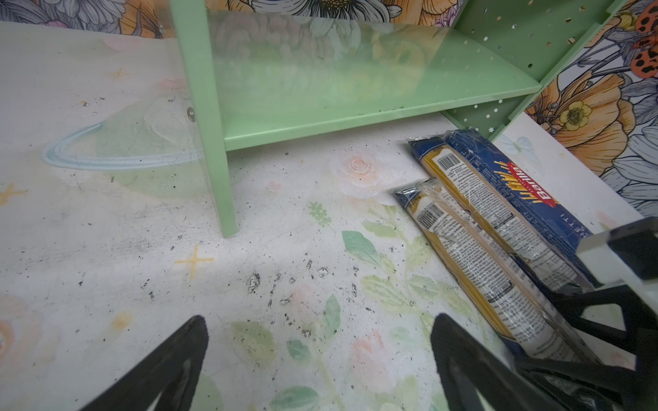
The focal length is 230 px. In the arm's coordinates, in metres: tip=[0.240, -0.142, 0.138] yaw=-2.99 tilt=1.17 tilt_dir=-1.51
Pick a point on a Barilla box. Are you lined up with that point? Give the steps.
Barilla box: at (556, 224)
Where the gripper would land if it went straight down: (284, 368)
Error right in the picture ~ 0.355 m
Error up in the picture ~ 0.153 m
Picture right, in the arm's axes = (cos(yaw), sin(yaw)) = (cos(-2.99), sin(-2.99)) = (-0.989, -0.151)
Picture up, in the arm's axes = (-sin(yaw), cos(yaw)) = (0.151, -0.989)
Move = error right * picture right + error up * picture up = 0.355 * (-0.989, -0.151) + 0.153 * (0.151, -0.989) = (-0.328, -0.205) m
Goal = tip + move = (0.240, -0.142) + (-0.328, -0.205) = (-0.088, -0.347) m
Distance to move = sqrt((-0.328)**2 + (-0.205)**2) = 0.387 m
Lined up (within 0.02 m)? 0.387 >= 0.02, so no
